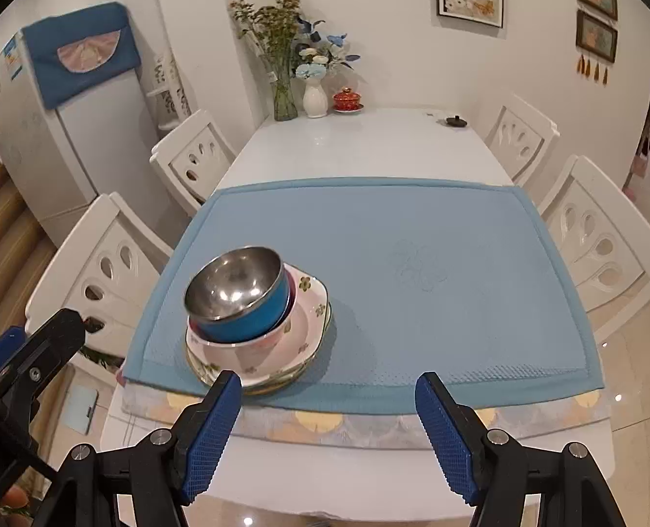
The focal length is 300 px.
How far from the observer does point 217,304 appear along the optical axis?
30.3 centimetres

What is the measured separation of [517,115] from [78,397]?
218.8cm

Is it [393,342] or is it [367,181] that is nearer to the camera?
[393,342]

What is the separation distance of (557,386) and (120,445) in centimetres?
59.9

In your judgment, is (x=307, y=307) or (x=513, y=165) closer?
(x=307, y=307)

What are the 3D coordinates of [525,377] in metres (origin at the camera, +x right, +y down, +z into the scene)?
(0.253, 0.134, 0.293)

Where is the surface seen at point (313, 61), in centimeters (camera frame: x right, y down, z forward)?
(-3.5, -68.1, 83.5)

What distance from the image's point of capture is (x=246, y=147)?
0.875m

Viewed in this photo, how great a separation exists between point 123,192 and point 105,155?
179 millimetres

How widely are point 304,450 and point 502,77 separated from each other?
1.284m

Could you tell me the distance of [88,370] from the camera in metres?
0.355

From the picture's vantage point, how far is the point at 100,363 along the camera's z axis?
15.95 inches

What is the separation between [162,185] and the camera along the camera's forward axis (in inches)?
47.73

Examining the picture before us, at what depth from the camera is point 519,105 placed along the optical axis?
2.279 feet

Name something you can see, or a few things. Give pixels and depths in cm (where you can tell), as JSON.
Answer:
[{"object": "steel-lined blue bowl", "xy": [237, 291], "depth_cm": 31.4}, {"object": "white table", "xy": [370, 144], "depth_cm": 78.4}, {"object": "blue mat", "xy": [419, 294], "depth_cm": 40.5}, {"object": "fridge", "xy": [54, 124]}, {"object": "red lidded cup", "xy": [348, 98], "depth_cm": 94.0}]

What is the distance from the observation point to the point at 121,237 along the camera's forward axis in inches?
19.83

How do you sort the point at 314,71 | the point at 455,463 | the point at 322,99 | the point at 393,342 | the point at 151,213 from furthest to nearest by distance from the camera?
the point at 151,213, the point at 322,99, the point at 314,71, the point at 393,342, the point at 455,463

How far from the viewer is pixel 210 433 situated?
77 millimetres
